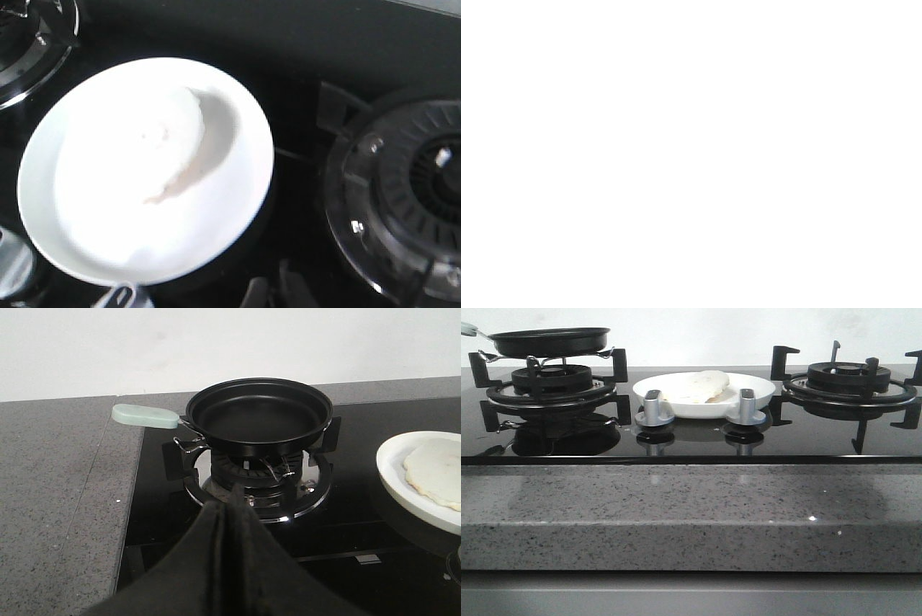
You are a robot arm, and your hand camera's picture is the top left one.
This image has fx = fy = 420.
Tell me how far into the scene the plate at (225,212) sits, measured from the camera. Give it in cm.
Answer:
I'd estimate 30 centimetres.
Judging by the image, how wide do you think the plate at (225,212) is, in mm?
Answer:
Close to 184 millimetres.
